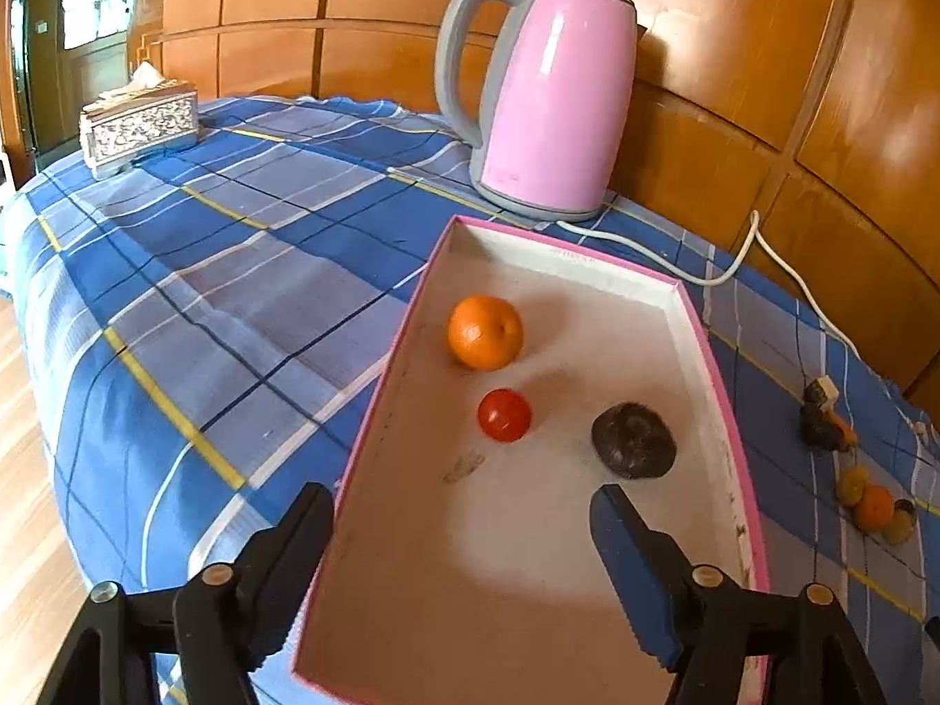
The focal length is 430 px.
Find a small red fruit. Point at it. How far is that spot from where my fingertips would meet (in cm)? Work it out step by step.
Where the fingertips would meet: at (460, 484), depth ≈ 13.1 cm
Small red fruit: at (504, 416), depth ≈ 19.1 cm
Forward = object depth - fingertip depth = 19.1 - 13.1 = 6.0 cm
Right of the fingertips ≈ 2.0 cm
Down from the fingertips ≈ -1.6 cm
Distance = √(forward² + right² + down²) = √(6.0² + 2.0² + (-1.6)²) = 6.5 cm
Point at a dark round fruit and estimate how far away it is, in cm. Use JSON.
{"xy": [634, 450], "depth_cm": 18.8}
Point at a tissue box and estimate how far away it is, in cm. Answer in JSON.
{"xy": [139, 124], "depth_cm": 35.5}
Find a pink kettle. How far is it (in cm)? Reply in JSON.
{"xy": [551, 99], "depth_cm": 30.6}
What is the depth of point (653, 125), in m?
0.426
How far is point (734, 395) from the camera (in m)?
0.274
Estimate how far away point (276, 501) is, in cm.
16.4
